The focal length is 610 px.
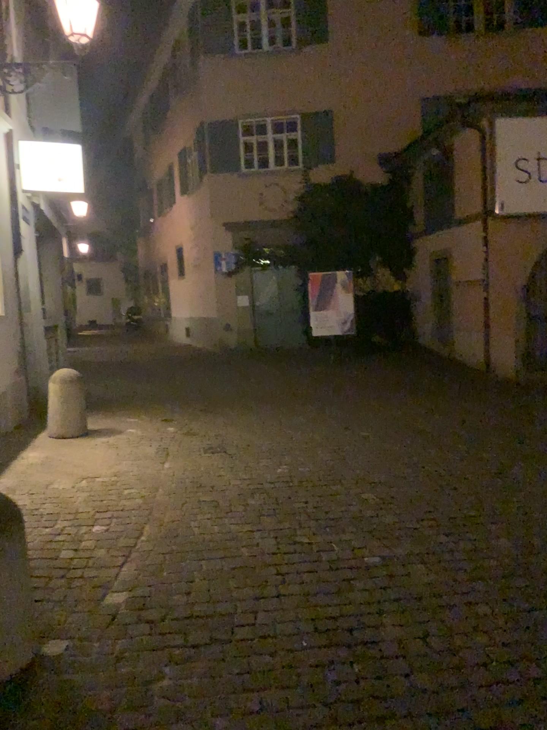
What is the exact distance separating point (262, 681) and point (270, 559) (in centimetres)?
106

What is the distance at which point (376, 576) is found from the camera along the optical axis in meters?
3.12

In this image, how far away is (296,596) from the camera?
9.57 feet

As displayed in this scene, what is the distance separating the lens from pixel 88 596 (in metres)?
2.92

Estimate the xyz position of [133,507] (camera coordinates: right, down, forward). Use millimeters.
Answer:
(-935, 1016, 4094)

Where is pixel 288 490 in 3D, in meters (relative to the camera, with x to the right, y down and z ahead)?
(0.11, 0.97, 4.43)

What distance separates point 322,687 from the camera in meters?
2.24

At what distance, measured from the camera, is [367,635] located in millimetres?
2574

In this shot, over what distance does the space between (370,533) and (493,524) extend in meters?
0.79

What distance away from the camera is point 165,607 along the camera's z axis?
2809mm

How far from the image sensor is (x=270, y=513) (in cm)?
400

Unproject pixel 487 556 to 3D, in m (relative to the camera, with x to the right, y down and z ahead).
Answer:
(1.19, 1.10, 3.37)

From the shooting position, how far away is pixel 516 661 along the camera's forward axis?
242 centimetres

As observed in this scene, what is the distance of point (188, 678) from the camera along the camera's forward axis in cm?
229

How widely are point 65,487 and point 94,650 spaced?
2.20m
